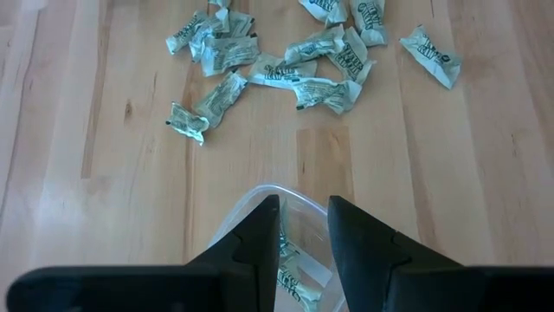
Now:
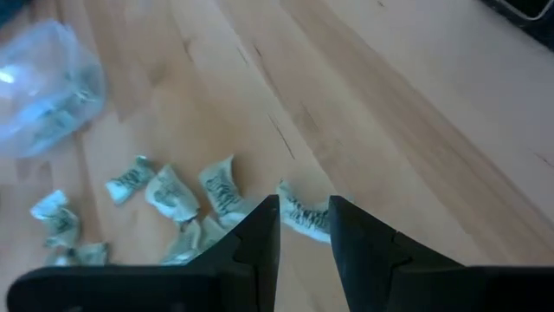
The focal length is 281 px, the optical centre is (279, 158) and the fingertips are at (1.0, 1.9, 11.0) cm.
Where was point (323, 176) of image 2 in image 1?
[450, 38]
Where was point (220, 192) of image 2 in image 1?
[371, 12]
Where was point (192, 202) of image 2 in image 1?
[344, 13]
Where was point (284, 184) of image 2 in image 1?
[422, 27]
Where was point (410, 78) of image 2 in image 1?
out of view
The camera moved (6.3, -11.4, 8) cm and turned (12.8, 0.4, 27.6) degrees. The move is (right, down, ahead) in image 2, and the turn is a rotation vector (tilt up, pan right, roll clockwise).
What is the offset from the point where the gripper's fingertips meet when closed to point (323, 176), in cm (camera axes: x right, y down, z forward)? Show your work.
Match in image 1: (450, 38)
Lens distortion: small
Corrected for the turn = (450, 38) rotated by (-12.8, -0.4, -27.6) degrees = (378, 48)
Parallax in y = 48 − 176 = -128 px
Pixels from centre = 48 − 158 = -110 px
Depth = (focal length × move down − pixels from centre × move ahead) ÷ parallax = (281 × (-11.4) − (-110) × 8) ÷ (-128) = (-3203.4 − (-880)) ÷ (-128) = -2323.4 ÷ (-128) = 18.2 cm
Right of the camera = (x − centre x) × depth ÷ focal length = (323 − 279) × 18.2 ÷ 281 = 2.8 cm
Down from the camera = (y − centre y) × depth ÷ focal length = (176 − 158) × 18.2 ÷ 281 = 1.2 cm
Offset = (right, down, depth) − fingertips = (2.8, 1.2, 18.2) − (1.0, 1.9, 11.0) = (1.8, -0.7, 7.2) cm
Between the fingers? no
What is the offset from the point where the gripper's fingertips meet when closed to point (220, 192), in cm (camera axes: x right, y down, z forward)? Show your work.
Match in image 1: (371, 12)
Lens distortion: small
Corrected for the turn = (371, 12) rotated by (-12.8, -0.4, -27.6) degrees = (304, 60)
Parallax in y = 60 − 192 = -132 px
Pixels from centre = 60 − 158 = -98 px
Depth = (focal length × move down − pixels from centre × move ahead) ÷ parallax = (281 × (-11.4) − (-98) × 8) ÷ (-132) = (-3203.4 − (-784)) ÷ (-132) = -2419.4 ÷ (-132) = 18.3 cm
Right of the camera = (x − centre x) × depth ÷ focal length = (220 − 279) × 18.3 ÷ 281 = -3.8 cm
Down from the camera = (y − centre y) × depth ÷ focal length = (192 − 158) × 18.3 ÷ 281 = 2.2 cm
Offset = (right, down, depth) − fingertips = (-3.8, 2.2, 18.3) − (1.0, 1.9, 11.0) = (-4.8, 0.3, 7.3) cm
Between the fingers? no
